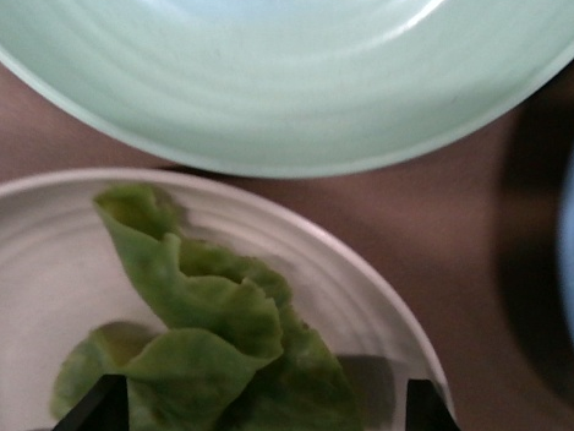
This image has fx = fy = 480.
[INFO] mint plate pixel: (294,32)
[INFO] beige plate (x, y): (373,296)
[INFO] viewer distance to the spot at pixel (279,165): 12.5 centimetres.
[INFO] 3D distance between the spot at pixel (364,414) and the spot at pixel (137,322): 8.3 centimetres.
[INFO] pixel of the crinkled green lettuce: (227,401)
